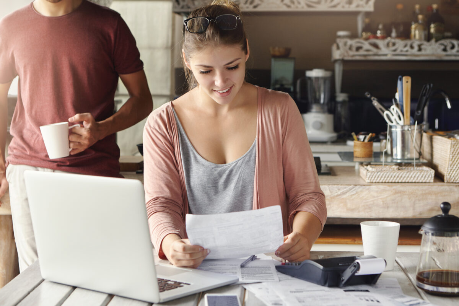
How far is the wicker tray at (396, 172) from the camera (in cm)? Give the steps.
Edges: (359, 173), (434, 173)
Real size ≈ 30.9 cm
Size in pixels = 434 − 359 = 75 px
Focal length ≈ 480 px
Distance = focal length × real size / size in pixels = 480 × 30.9 / 75 = 197.8 cm
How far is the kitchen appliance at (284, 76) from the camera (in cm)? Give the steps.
Edges: (283, 57), (281, 91)
Real size ≈ 22.6 cm
Size in pixels = √((283 − 281)² + (91 − 57)²) = 34 px
Distance = focal length × real size / size in pixels = 480 × 22.6 / 34 = 319.1 cm
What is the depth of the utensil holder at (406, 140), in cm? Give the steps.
Edges: (404, 125), (404, 160)
Real size ≈ 15.5 cm
Size in pixels = 160 − 125 = 35 px
Distance = focal length × real size / size in pixels = 480 × 15.5 / 35 = 212.6 cm
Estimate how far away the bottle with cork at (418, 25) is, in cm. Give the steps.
Edges: (419, 14), (419, 40)
Real size ≈ 17.3 cm
Size in pixels = 40 − 14 = 26 px
Distance = focal length × real size / size in pixels = 480 × 17.3 / 26 = 319.4 cm
